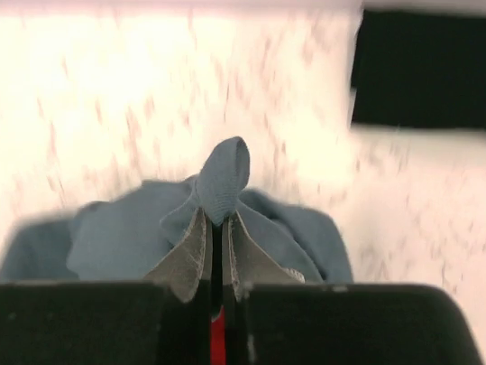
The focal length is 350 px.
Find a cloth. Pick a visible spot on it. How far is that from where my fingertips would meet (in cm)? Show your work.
Where the fingertips would meet: at (218, 218), depth: about 14.9 cm
Cloth: at (432, 70), depth: about 56.9 cm
Forward = object depth - fingertip depth = 56.9 - 14.9 = 42.0 cm
Right of the fingertips: about 34.3 cm
Down from the fingertips: about -18.0 cm
Distance = sqrt(forward^2 + right^2 + down^2) = sqrt(42.0^2 + 34.3^2 + (-18.0)^2) = 57.1 cm
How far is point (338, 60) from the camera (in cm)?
65.3
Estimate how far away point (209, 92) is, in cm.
65.2
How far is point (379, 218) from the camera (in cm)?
54.1
